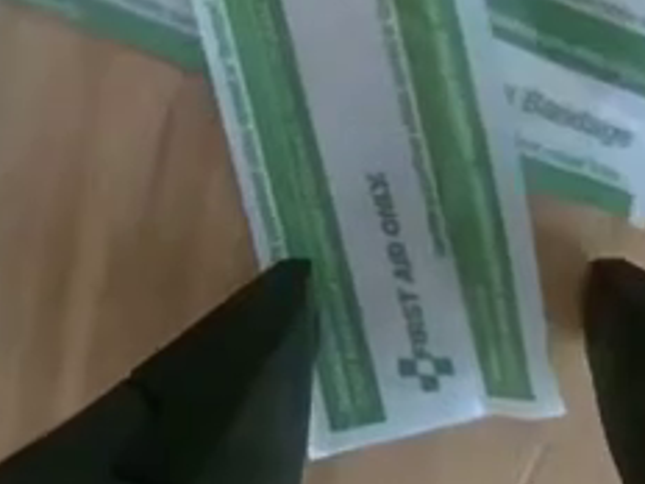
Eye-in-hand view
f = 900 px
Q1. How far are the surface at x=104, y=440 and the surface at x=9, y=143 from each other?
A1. 4.2 cm

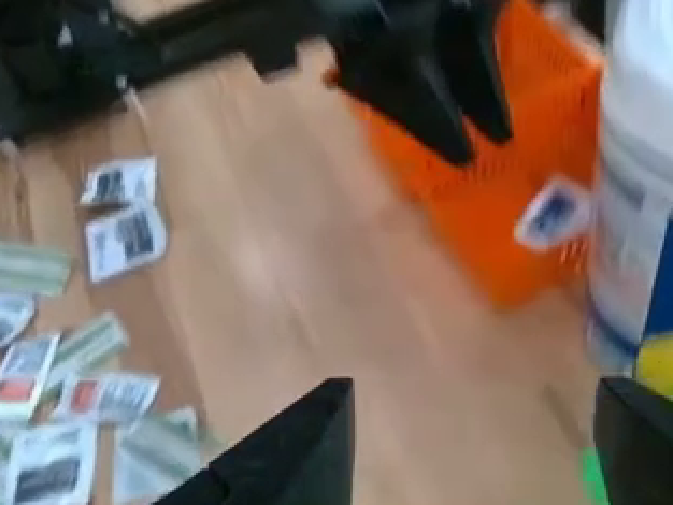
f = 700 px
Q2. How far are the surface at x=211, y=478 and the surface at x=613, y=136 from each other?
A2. 21.3 cm

